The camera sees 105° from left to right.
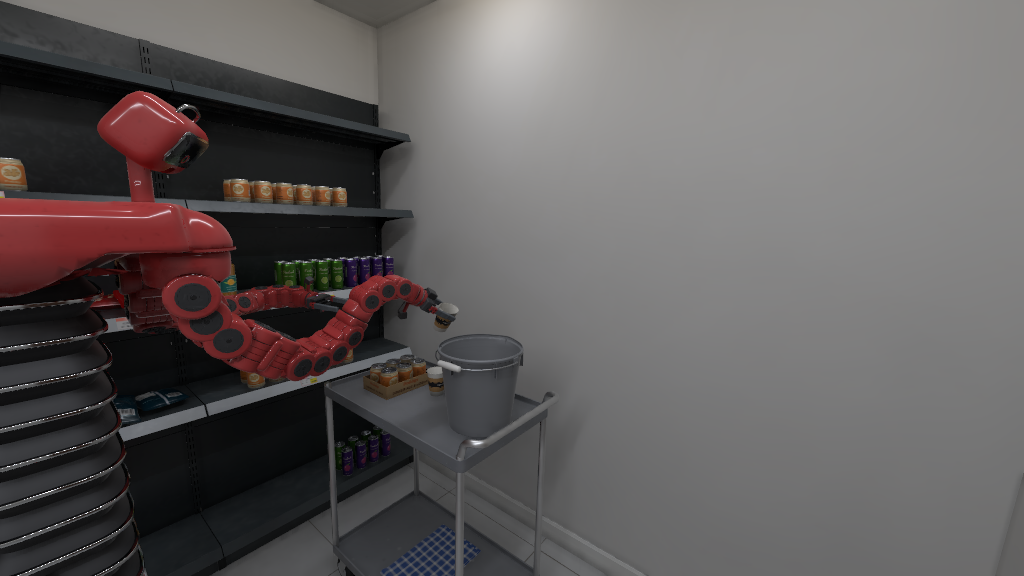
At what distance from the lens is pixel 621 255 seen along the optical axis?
1.53m

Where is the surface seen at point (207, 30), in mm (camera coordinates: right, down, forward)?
(-1317, -1113, 1699)

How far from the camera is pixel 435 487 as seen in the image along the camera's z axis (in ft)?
7.39

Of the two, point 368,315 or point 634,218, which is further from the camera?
point 634,218

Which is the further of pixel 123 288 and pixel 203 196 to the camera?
pixel 203 196

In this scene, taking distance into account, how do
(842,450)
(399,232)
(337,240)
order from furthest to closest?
1. (399,232)
2. (337,240)
3. (842,450)

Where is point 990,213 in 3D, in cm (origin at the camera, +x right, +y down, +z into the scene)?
(115.3, -17.9, 94.7)

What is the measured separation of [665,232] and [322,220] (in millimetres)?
1747

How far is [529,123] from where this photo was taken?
5.651 feet

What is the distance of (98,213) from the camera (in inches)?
25.09

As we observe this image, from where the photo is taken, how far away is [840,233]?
112.1 cm

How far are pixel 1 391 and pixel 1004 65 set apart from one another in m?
2.11

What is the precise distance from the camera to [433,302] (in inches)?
51.29

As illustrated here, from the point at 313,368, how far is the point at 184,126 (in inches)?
23.79

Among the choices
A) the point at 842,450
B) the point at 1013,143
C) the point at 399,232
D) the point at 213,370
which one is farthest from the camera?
the point at 399,232

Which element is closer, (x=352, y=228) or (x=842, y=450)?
(x=842, y=450)

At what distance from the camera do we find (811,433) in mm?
1218

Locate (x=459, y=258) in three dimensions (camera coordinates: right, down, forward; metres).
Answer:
(-0.279, -0.157, 2.088)

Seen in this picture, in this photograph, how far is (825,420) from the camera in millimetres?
1192

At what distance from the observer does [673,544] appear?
1.53 m

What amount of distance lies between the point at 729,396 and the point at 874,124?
2.927 feet

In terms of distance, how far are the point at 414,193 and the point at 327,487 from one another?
1.65m

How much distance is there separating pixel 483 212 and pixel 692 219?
975 millimetres
